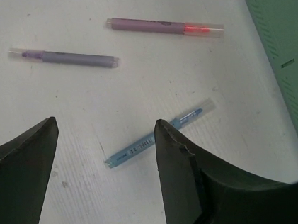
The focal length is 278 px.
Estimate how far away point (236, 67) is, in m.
0.279
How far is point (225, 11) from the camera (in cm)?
28.8
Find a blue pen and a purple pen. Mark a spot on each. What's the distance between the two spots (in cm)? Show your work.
Blue pen: at (139, 146), depth ~ 27.0 cm
Purple pen: at (64, 56), depth ~ 29.5 cm
Gap across the image ~ 11.9 cm
Depth gap = 29.5 - 27.0 = 2.5 cm
Distance = sqrt(gap across the image**2 + depth gap**2) = sqrt(11.9**2 + 2.5**2) = 12.2 cm
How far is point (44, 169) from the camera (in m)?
0.130
